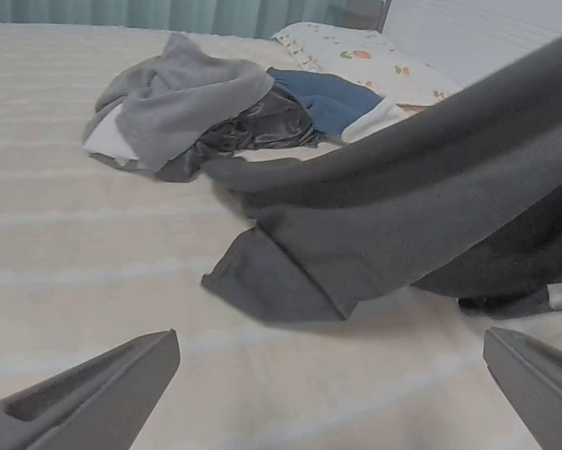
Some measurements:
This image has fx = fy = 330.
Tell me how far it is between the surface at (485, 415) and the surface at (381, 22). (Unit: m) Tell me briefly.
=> The surface at (485, 415) and the surface at (381, 22) sit about 1.425 metres from each other.
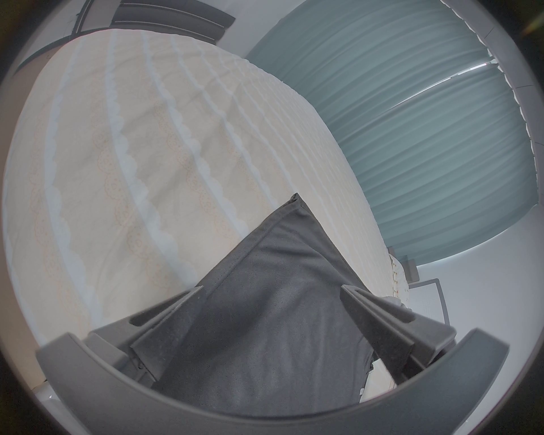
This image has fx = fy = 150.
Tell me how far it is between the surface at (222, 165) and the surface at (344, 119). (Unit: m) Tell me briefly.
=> The surface at (222, 165) and the surface at (344, 119) sit about 1.517 metres from each other.
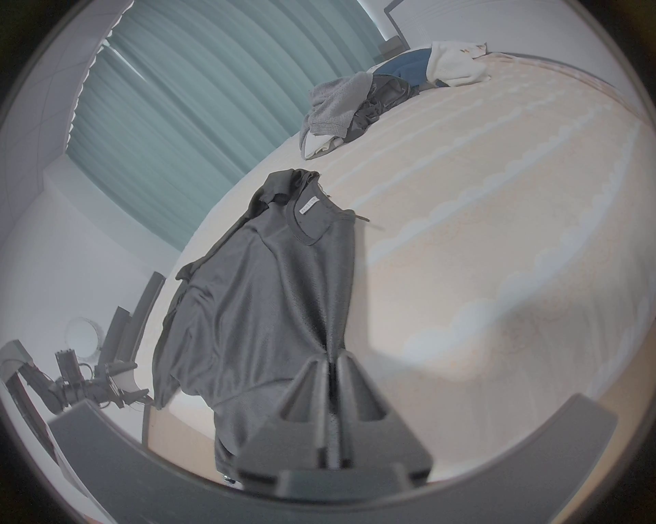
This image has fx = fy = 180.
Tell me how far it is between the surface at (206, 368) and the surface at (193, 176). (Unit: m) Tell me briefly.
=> The surface at (206, 368) and the surface at (193, 176) sit about 2.031 metres from each other.
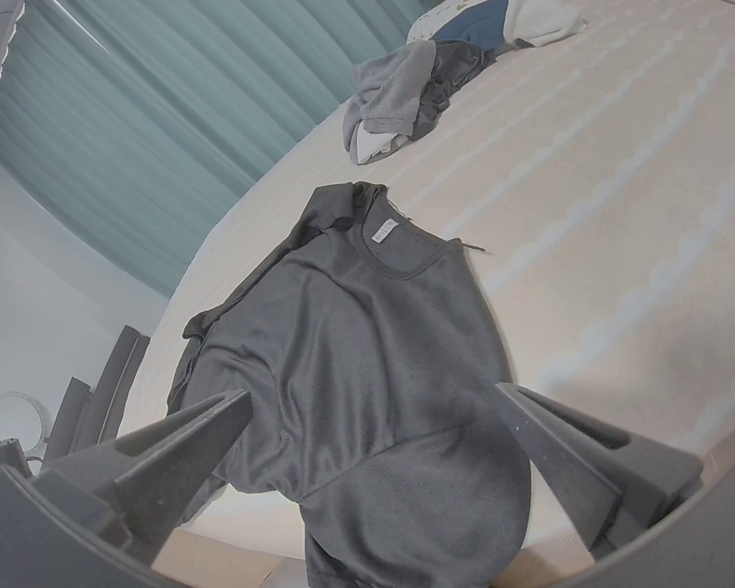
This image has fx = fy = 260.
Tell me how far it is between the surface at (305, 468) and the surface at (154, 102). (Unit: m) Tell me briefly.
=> The surface at (305, 468) and the surface at (154, 102) sit about 2.031 metres from each other.
